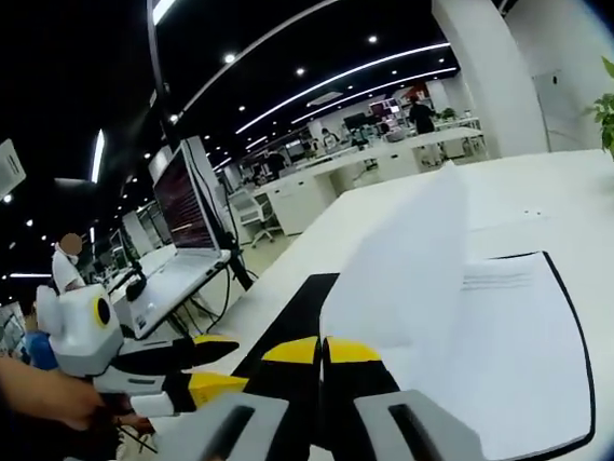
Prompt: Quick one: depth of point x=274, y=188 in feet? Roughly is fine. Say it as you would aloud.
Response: nine feet

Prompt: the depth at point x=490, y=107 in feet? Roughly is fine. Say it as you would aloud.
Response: five feet

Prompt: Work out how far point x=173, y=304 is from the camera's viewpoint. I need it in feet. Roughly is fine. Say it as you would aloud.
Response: one foot

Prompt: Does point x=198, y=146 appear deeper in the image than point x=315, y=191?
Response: yes

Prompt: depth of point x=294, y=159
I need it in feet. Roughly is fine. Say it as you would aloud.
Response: eighteen feet

